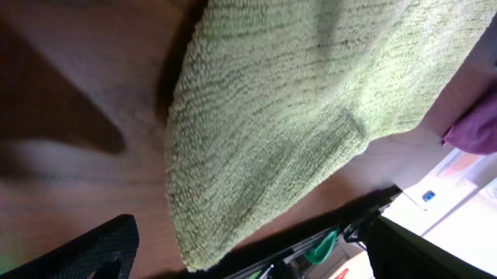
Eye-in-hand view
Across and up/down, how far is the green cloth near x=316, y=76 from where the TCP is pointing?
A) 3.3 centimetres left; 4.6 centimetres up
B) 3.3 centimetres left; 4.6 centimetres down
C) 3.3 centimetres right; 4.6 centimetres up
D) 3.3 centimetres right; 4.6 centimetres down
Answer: C)
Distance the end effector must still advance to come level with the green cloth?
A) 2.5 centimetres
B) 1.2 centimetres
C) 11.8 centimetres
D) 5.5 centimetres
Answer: D)
